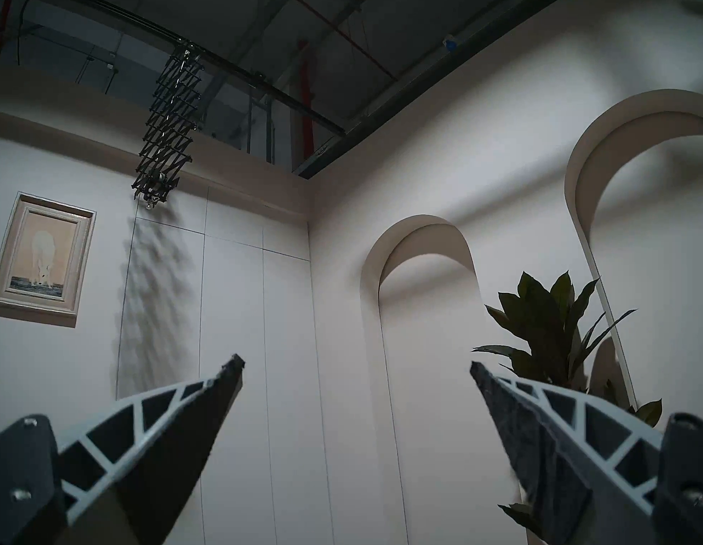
Prompt: Which of pixel (x=415, y=56) and pixel (x=404, y=220) is the camera farther from?
Response: Between pixel (x=404, y=220) and pixel (x=415, y=56), the one that lies farther from the camera is pixel (x=415, y=56).

Prompt: distance camera pixel (x=423, y=51)
Answer in meters. No need to be exact.
Response: Seen from the camera, pixel (x=423, y=51) lies at a depth of 3.7 meters.

Prompt: Estimate the camera's range to pixel (x=131, y=168). Answer in meters. No need to be exact.
Response: In this image, the depth of pixel (x=131, y=168) is roughly 1.9 meters.

Prompt: Q: distance between pixel (x=423, y=51) and pixel (x=404, y=220), in meters? No need to be exact.
Response: The distance separating pixel (x=423, y=51) and pixel (x=404, y=220) is roughly 2.7 meters.

Prompt: Need depth of pixel (x=249, y=320) from the camera. Answer in meters. No need to be exact.
Response: Seen from the camera, pixel (x=249, y=320) lies at a depth of 2.1 meters.

Prompt: Depth-wise, which is further back, pixel (x=216, y=482) or pixel (x=436, y=321)?
Response: Between pixel (x=216, y=482) and pixel (x=436, y=321), the object deeper in the scene is pixel (x=436, y=321).

